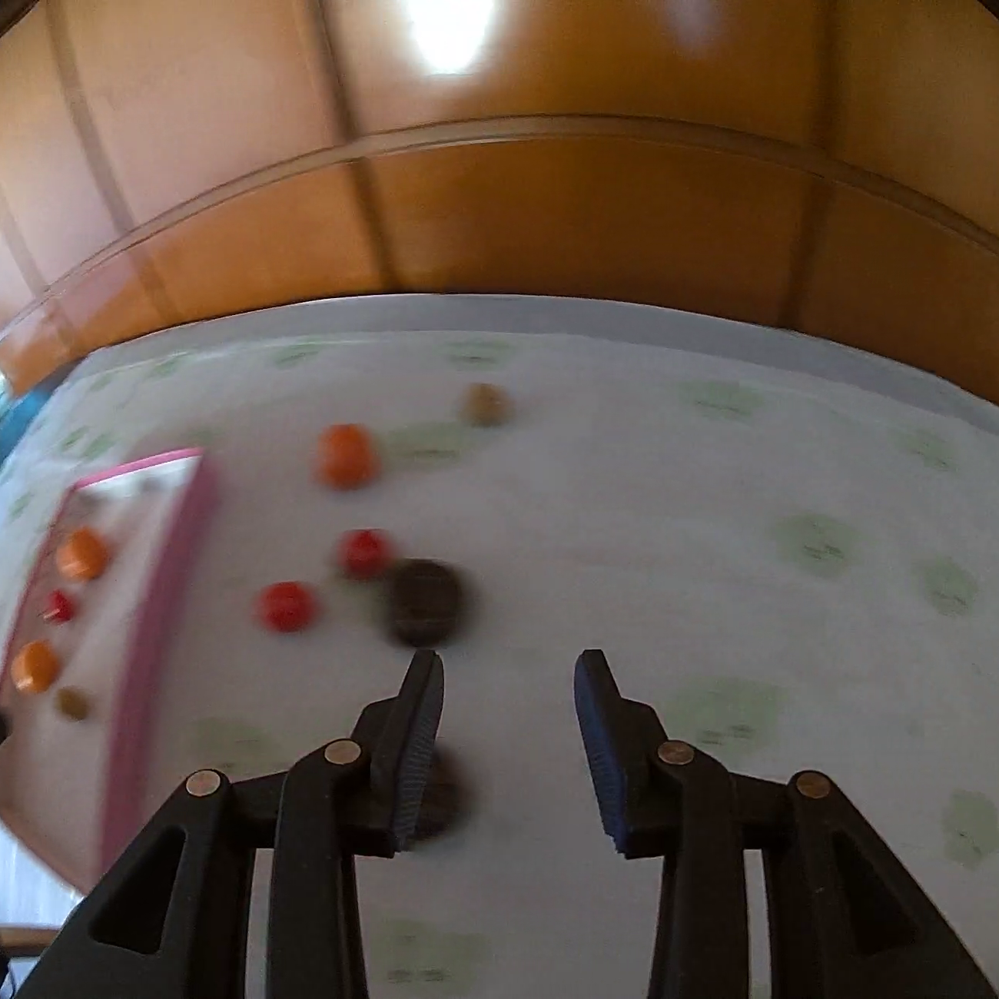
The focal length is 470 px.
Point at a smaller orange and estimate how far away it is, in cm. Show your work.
Pixel: (345, 446)
Edges: (346, 424), (346, 489)
Size in the image = 489 − 424 = 65 px
Real size ≈ 3.7 cm
Distance = focal length × real size / size in the image = 470 × 3.7 / 65 = 26.8 cm
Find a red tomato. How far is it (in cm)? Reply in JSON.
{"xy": [285, 605], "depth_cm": 21.3}
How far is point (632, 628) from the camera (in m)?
0.211
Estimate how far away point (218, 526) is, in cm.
26.9
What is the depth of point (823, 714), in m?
0.175
